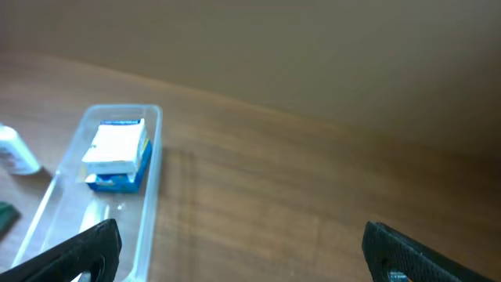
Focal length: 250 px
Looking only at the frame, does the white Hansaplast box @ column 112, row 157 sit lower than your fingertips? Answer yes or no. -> No.
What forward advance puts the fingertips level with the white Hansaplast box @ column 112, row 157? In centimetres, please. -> The white Hansaplast box @ column 112, row 157: 28.6 centimetres.
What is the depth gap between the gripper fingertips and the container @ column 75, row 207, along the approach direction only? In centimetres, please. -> The container @ column 75, row 207: 26.5 centimetres.
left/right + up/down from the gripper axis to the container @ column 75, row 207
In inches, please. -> To line the gripper up with the container @ column 75, row 207 in its own frame, it should move 11.6 inches to the left and 8.3 inches down.
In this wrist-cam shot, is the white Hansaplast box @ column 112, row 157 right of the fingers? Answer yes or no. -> no
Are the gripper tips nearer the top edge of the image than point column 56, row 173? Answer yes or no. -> No.
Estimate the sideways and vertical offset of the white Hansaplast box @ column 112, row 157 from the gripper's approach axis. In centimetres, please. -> Go 22.1 centimetres to the left and 12.4 centimetres down.
